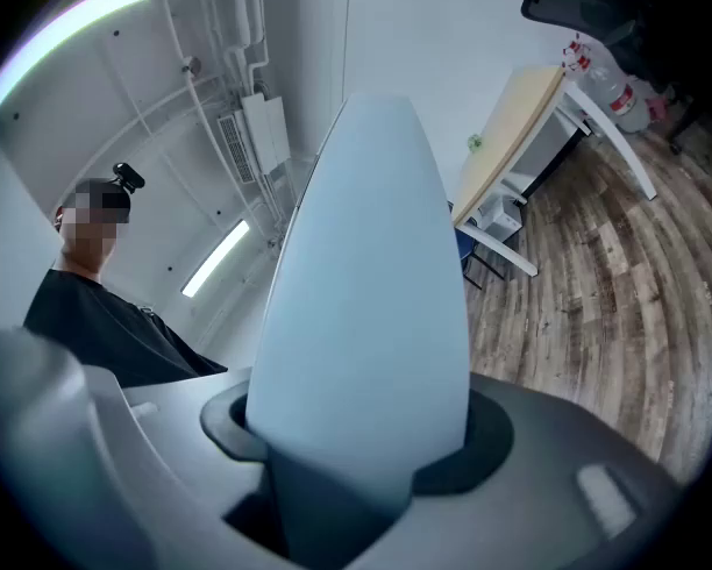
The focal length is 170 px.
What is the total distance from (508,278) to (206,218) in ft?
12.911

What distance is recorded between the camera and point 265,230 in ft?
10.343

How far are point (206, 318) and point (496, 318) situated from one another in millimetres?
4428

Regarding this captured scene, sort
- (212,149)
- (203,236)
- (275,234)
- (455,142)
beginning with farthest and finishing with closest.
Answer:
(275,234)
(203,236)
(212,149)
(455,142)

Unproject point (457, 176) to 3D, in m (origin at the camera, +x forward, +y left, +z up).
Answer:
(1.608, -1.141, 1.207)

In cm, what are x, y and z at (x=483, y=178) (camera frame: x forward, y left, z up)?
(76.9, -72.2, 59.5)

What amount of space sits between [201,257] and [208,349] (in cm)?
194.9

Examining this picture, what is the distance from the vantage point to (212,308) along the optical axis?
2868 mm

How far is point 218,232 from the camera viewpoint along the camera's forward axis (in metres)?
2.409

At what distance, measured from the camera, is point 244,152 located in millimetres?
1580

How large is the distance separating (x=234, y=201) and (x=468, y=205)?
3208mm

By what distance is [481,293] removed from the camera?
172.8cm

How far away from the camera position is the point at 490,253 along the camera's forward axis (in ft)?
6.080

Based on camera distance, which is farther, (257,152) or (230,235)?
(230,235)

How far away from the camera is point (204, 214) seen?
6.710 feet

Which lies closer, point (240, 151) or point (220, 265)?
point (240, 151)

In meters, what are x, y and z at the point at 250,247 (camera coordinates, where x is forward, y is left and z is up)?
(3.124, 2.077, 0.734)

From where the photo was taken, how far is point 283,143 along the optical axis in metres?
1.948

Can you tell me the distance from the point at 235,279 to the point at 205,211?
1498 millimetres

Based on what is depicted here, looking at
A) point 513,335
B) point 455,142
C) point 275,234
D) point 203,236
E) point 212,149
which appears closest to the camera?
point 513,335

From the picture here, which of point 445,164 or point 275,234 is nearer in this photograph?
point 445,164

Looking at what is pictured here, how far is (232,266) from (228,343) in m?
1.530

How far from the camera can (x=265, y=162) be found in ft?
6.282
